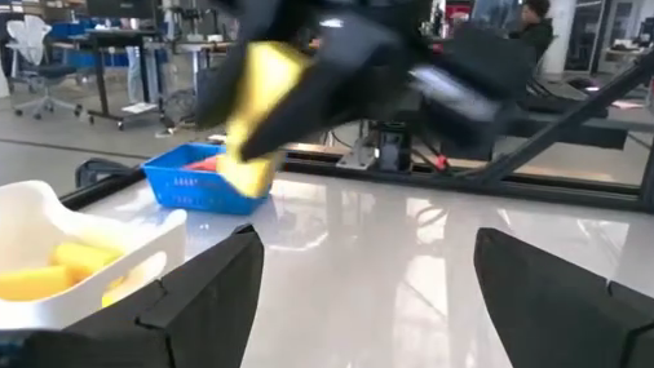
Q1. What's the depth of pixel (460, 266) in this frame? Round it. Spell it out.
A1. Eighteen inches

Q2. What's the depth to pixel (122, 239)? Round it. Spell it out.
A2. Fifteen inches

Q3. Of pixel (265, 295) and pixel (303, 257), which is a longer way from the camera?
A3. Pixel (303, 257)

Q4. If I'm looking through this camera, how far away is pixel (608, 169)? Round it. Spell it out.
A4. Twenty-eight inches

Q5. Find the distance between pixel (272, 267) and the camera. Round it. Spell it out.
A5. Seventeen inches

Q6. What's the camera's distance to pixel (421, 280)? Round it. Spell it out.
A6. Sixteen inches

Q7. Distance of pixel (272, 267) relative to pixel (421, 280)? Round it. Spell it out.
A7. Six inches

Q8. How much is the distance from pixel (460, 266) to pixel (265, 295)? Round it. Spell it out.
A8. Eight inches

